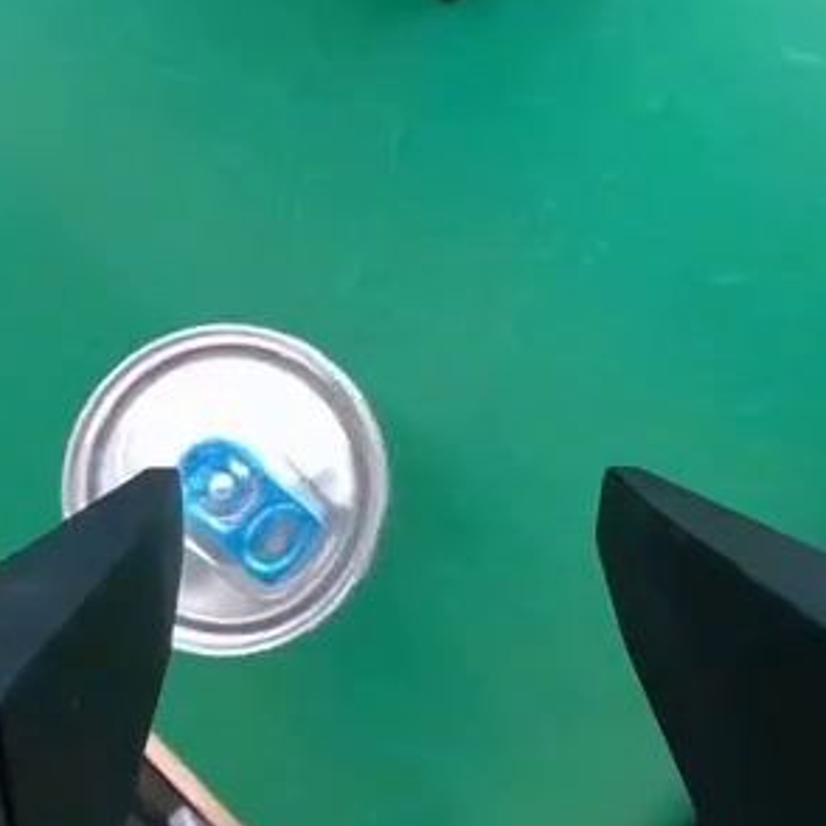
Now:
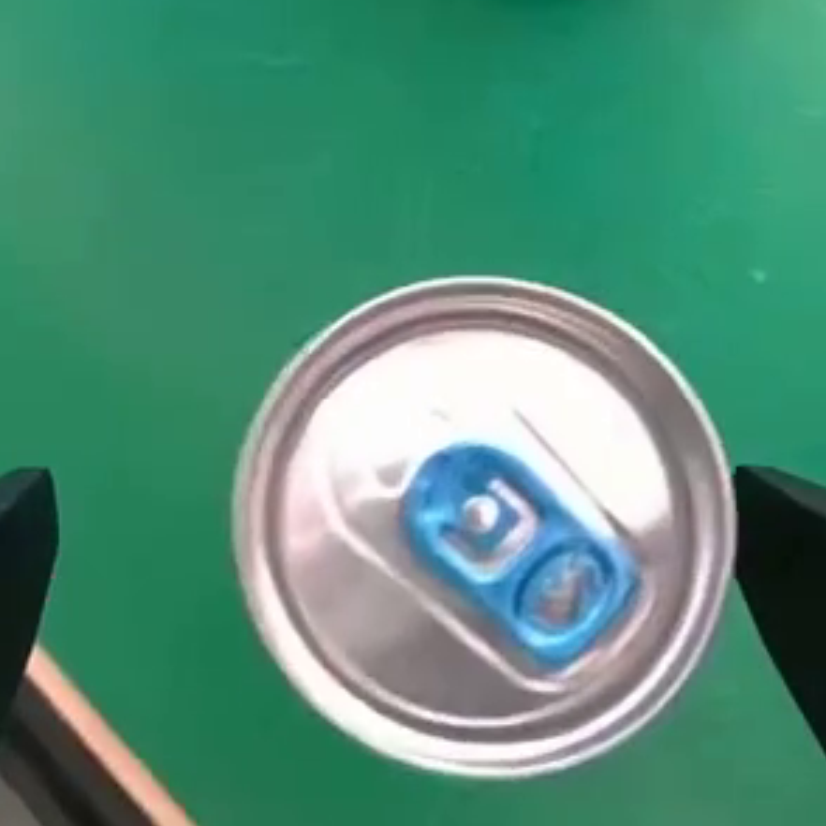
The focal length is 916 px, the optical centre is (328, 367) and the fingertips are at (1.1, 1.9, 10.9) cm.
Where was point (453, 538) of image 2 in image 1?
[204, 500]
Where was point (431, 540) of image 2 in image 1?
[186, 495]
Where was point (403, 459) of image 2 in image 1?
[171, 440]
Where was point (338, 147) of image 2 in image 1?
[232, 147]
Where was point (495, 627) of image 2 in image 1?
[231, 550]
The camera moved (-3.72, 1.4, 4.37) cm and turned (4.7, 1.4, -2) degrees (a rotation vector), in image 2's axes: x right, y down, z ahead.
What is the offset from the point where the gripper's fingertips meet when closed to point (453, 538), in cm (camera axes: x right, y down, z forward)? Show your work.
In image 1: (204, 500)
Lens distortion: small
Corrected for the turn = (204, 500) rotated by (-4.7, -1.4, 2) degrees = (173, 574)
Parallax in x = 173 - 453 = -280 px
Pixels from centre = 173 - 328 = -155 px
Depth = (focal length * move right - pixels from centre * move ahead) / parallax = (916 * (-3.72) - (-155) * 4.37) / (-280) = (-3407.52 - (-677.35)) / (-280) = -2730.17 / (-280) = 9.8 cm
Right of the camera = (x - centre x) * depth / focal length = (453 - 328) * 9.8 / 916 = 1.3 cm
Down from the camera = (y - centre y) * depth / focal length = (538 - 367) * 9.8 / 916 = 1.8 cm
Offset = (right, down, depth) - fingertips = (1.3, 1.8, 9.8) - (1.1, 1.9, 10.9) = (0.2, -0.1, -1.1) cm
Is that point where the fingertips would close? yes
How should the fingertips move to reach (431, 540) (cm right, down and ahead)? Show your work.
In image 1: (186, 495)
Lens distortion: small
Corrected for the turn = (186, 495) rotated by (-4.7, -1.4, 2) degrees = (155, 568)
Parallax in x = 155 - 431 = -276 px
Pixels from centre = 155 - 328 = -173 px
Depth = (focal length * move right - pixels from centre * move ahead) / parallax = (916 * (-3.72) - (-173) * 4.37) / (-276) = (-3407.52 - (-756.01)) / (-276) = -2651.51 / (-276) = 9.6 cm
Right of the camera = (x - centre x) * depth / focal length = (431 - 328) * 9.6 / 916 = 1.1 cm
Down from the camera = (y - centre y) * depth / focal length = (540 - 367) * 9.6 / 916 = 1.8 cm
Offset = (right, down, depth) - fingertips = (1.1, 1.8, 9.6) - (1.1, 1.9, 10.9) = (0.0, -0.1, -1.3) cm
Is that point where the fingertips would close? yes
